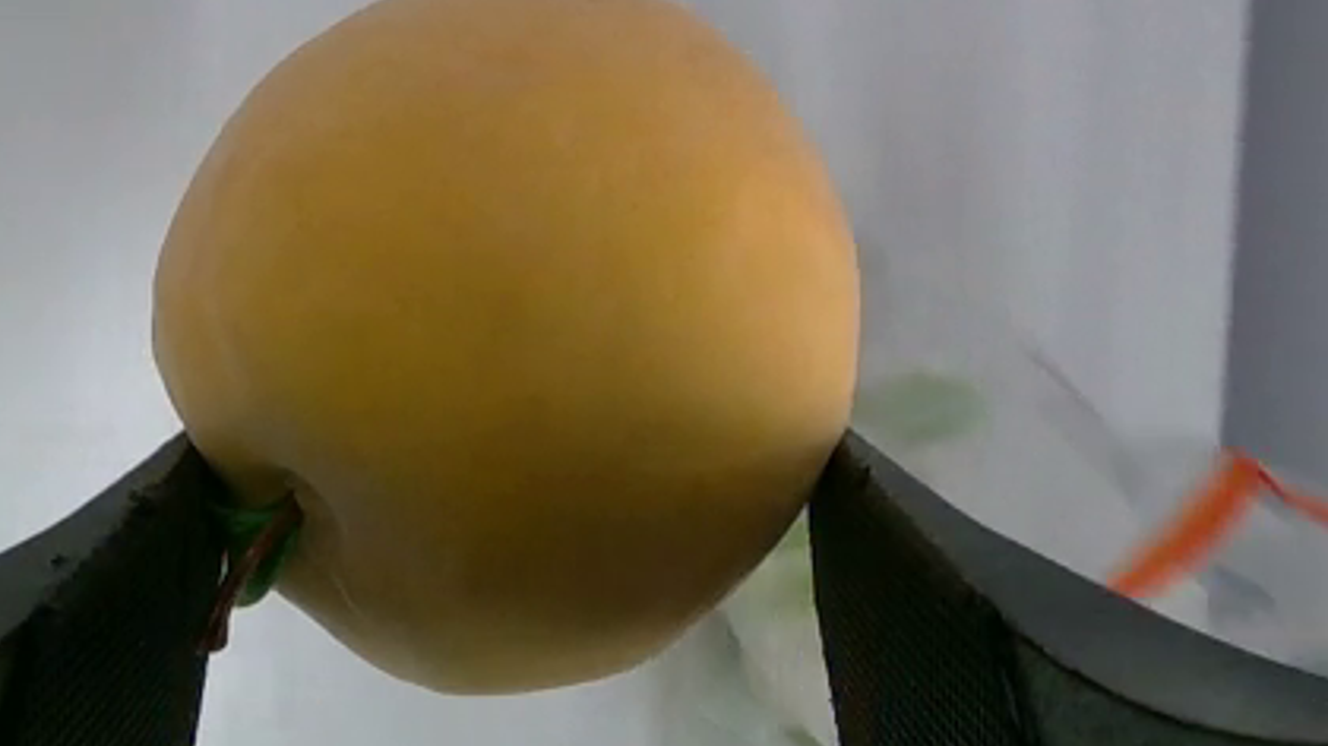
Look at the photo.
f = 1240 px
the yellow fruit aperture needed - 0.071 m
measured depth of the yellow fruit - 0.112 m
